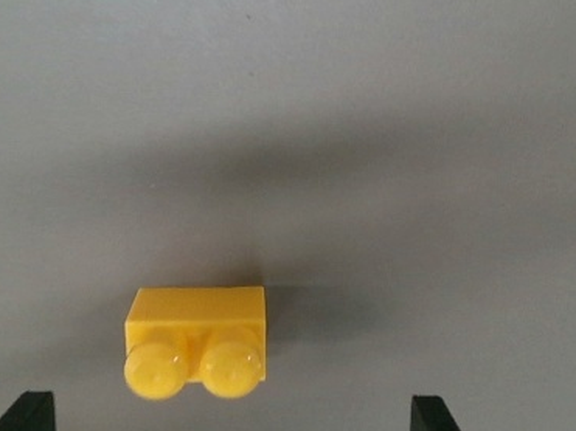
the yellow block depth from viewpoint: 267 millimetres
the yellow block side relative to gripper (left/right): left
